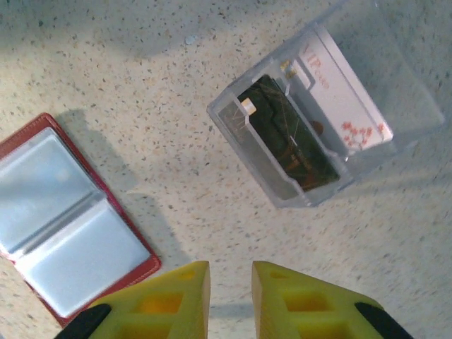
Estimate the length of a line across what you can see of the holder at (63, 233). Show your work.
Real span ≈ 10.0 cm
Edge pixels: (6, 258), (107, 186)
Apparent span = √((107 - 6)² + (258 - 186)²) = 124 px
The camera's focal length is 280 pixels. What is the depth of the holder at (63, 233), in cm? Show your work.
Depth = focal length · real span / apparent span = 280 · 10.0 / 124 = 22.6 cm
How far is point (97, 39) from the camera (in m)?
0.22
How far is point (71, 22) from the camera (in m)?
0.22
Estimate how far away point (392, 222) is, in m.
0.25
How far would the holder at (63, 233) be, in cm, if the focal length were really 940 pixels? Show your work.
Depth = focal length · real span / apparent span = 940 · 10.0 / 124 = 75.8 cm
